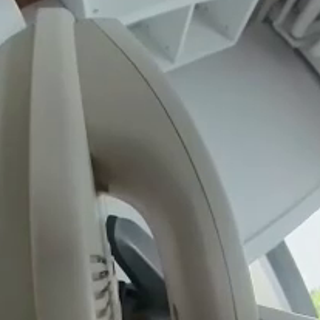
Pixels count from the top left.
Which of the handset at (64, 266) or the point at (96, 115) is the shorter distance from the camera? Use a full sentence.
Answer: Comparing how far the handset at (64, 266) and the point at (96, 115) are from the camera, the nearer is the handset at (64, 266).
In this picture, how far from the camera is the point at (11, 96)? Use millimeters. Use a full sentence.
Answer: The distance from the camera to the point at (11, 96) is 65 millimeters.
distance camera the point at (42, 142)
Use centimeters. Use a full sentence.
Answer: The range from the camera to the point at (42, 142) is 5.8 centimeters.
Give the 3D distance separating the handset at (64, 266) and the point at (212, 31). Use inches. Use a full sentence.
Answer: Between the handset at (64, 266) and the point at (212, 31), the distance is 44.7 inches.
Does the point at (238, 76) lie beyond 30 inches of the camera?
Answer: yes
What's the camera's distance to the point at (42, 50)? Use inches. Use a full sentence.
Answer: From the viewpoint of this photo, the point at (42, 50) is 2.8 inches away.
